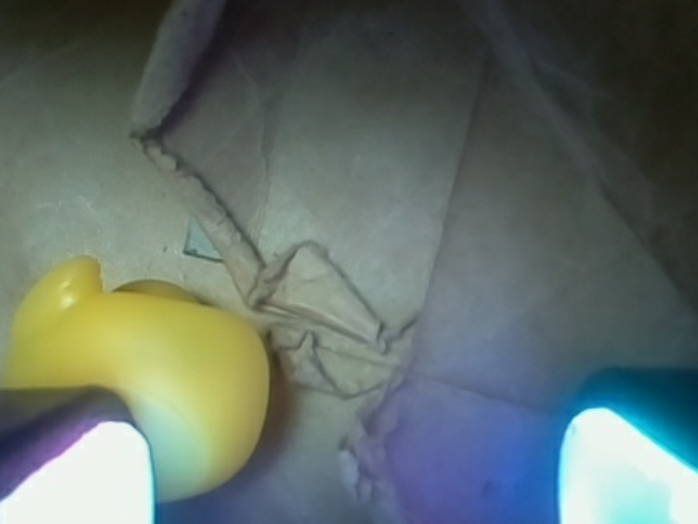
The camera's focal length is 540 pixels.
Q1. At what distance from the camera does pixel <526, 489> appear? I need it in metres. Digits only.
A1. 0.074

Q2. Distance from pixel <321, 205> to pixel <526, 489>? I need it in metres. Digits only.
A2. 0.050

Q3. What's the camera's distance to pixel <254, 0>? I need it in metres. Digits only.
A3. 0.086

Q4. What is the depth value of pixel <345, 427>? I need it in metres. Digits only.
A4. 0.077

